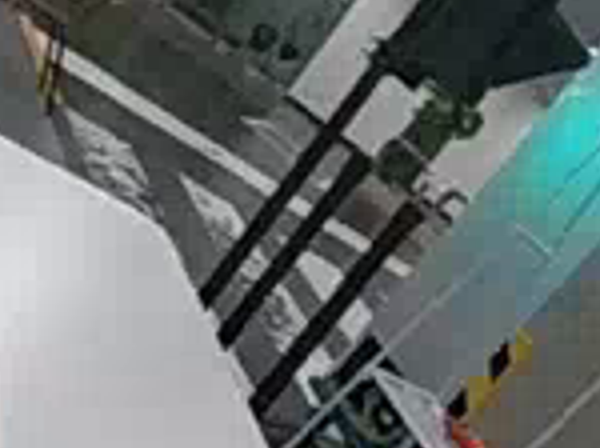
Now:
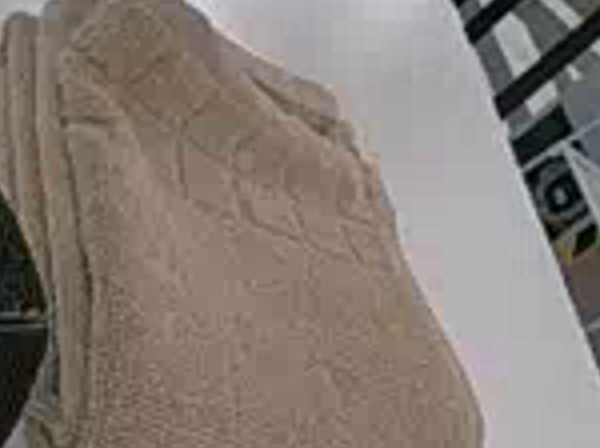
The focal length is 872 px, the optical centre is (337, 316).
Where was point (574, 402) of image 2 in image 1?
out of view
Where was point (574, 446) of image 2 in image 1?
out of view
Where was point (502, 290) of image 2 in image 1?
out of view
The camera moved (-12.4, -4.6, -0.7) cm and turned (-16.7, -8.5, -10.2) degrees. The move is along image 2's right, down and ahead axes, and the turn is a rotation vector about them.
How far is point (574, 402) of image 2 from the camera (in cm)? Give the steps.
In image 1: out of view, so can't triangulate
Estimated depth ≈ 56.1 cm
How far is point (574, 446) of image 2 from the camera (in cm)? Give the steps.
In image 1: out of view, so can't triangulate
Estimated depth ≈ 52.6 cm
